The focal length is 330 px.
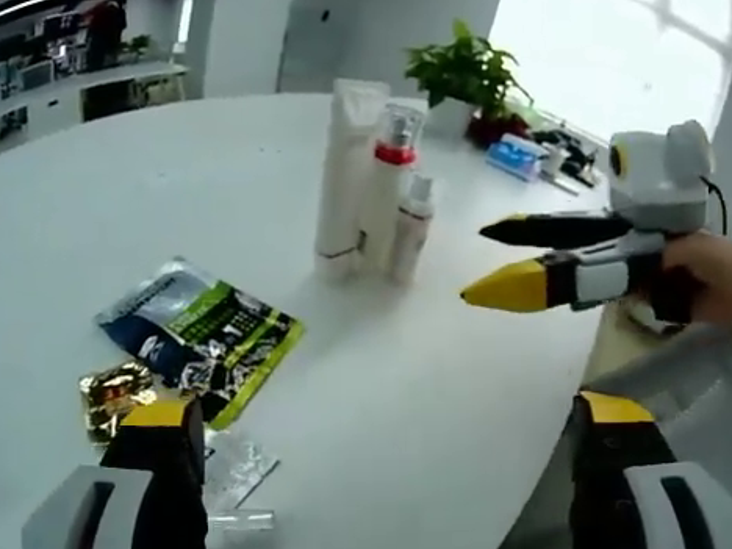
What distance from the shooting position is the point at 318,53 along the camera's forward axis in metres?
2.67

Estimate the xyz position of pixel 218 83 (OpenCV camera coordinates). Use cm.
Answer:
(-120.9, -151.2, 214.9)

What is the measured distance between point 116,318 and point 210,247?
131 millimetres

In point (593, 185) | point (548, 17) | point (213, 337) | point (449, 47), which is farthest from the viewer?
point (548, 17)

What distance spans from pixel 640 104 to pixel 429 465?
7.705 feet

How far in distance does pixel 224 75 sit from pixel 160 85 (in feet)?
3.94

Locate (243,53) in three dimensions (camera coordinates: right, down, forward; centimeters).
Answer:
(-102.5, -177.6, 212.5)

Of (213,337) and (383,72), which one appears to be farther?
(383,72)

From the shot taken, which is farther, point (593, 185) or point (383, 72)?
point (383, 72)

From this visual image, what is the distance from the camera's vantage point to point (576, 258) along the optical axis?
161 millimetres

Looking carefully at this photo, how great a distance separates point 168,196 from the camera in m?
0.39

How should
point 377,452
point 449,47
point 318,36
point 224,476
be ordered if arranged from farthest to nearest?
point 318,36
point 449,47
point 377,452
point 224,476

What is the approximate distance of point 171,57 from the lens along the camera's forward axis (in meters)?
2.73

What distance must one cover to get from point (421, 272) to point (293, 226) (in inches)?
6.35

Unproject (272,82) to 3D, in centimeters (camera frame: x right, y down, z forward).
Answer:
(-85.2, -170.7, 252.4)

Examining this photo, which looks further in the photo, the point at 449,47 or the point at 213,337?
the point at 449,47

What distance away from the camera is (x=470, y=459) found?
20.1 cm

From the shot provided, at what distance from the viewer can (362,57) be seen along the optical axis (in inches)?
97.48

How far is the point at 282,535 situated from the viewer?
142 millimetres

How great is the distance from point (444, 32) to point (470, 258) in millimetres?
2438

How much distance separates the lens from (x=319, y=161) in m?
0.57

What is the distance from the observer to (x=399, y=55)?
7.509 feet

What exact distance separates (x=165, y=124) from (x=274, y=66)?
2321 mm
